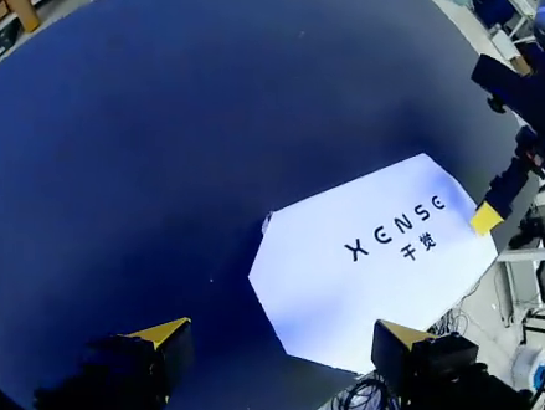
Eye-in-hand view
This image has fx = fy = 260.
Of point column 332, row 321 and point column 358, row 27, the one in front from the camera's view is point column 332, row 321.
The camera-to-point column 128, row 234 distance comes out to 22.0cm.
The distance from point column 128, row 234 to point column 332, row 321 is 19.8cm.
